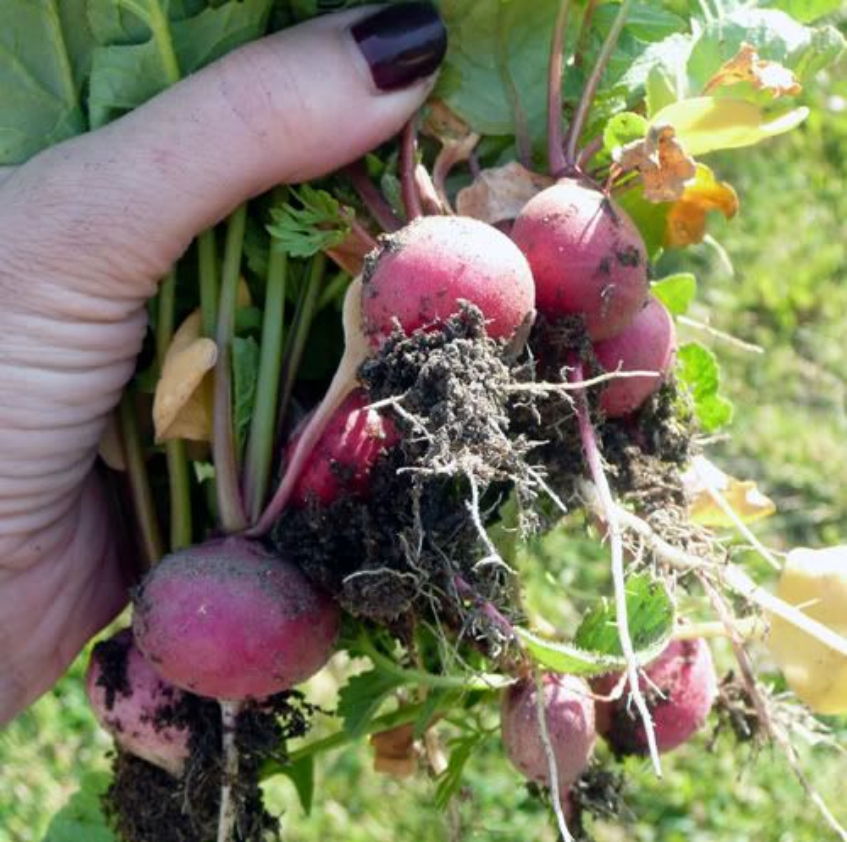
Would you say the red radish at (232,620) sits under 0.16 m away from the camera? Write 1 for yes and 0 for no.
0
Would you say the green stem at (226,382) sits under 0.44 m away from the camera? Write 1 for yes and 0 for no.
1
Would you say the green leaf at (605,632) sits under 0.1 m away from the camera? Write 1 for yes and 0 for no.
0
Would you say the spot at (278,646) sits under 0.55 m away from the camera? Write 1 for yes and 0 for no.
1
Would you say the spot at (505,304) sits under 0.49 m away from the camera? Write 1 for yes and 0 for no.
1
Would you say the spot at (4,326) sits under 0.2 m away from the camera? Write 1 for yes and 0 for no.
0
